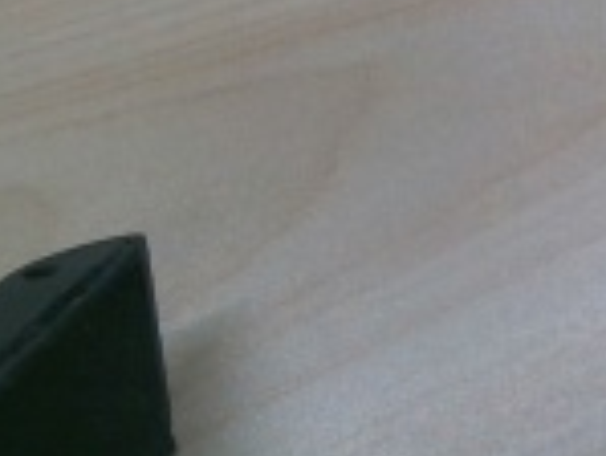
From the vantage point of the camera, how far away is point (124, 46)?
129 millimetres

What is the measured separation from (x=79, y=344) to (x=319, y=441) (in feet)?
0.116

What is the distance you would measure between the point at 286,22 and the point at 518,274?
4.9 centimetres

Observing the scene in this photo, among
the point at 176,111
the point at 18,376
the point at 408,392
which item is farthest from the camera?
the point at 176,111

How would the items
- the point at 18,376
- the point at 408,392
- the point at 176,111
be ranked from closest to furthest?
1. the point at 18,376
2. the point at 408,392
3. the point at 176,111

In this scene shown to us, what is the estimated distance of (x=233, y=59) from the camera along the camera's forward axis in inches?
4.94

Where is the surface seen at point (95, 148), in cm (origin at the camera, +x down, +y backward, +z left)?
(-1.0, -12.3, 2.6)

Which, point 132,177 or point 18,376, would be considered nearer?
point 18,376

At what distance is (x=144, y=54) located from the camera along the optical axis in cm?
12.8

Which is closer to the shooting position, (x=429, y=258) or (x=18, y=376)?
(x=18, y=376)

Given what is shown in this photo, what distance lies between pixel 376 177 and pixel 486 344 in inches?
1.03

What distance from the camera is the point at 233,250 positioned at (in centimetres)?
11.3

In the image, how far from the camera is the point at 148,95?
0.410 ft

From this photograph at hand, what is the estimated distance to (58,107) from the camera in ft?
0.415

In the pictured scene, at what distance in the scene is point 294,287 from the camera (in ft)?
0.360

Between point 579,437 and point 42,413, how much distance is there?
5.6 centimetres

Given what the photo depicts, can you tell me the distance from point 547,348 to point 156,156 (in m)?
0.056

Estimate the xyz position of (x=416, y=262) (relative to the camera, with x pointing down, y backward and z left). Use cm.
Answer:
(0.4, -10.8, -1.4)

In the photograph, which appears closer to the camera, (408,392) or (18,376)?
(18,376)

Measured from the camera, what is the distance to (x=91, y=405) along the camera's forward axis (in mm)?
77

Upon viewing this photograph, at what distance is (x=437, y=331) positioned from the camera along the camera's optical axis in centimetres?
10.4

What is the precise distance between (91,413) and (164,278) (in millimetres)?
37

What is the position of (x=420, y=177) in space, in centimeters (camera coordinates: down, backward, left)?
(-0.7, -11.3, -1.5)
